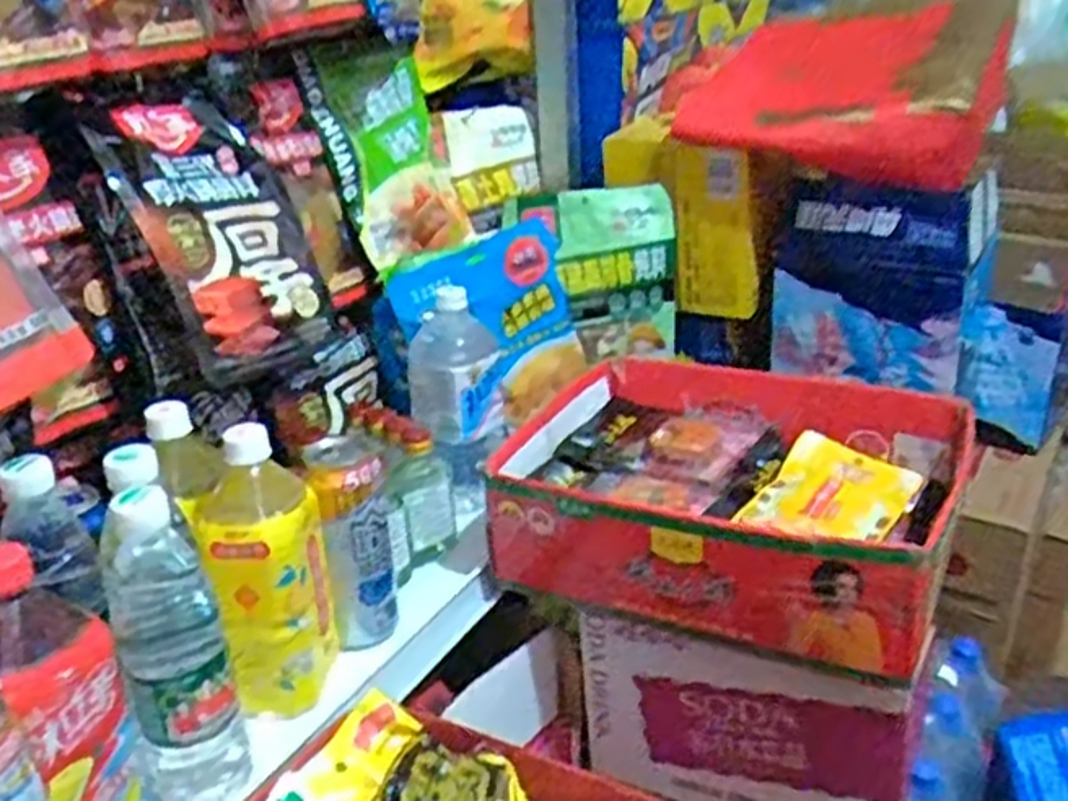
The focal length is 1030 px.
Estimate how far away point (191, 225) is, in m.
0.827
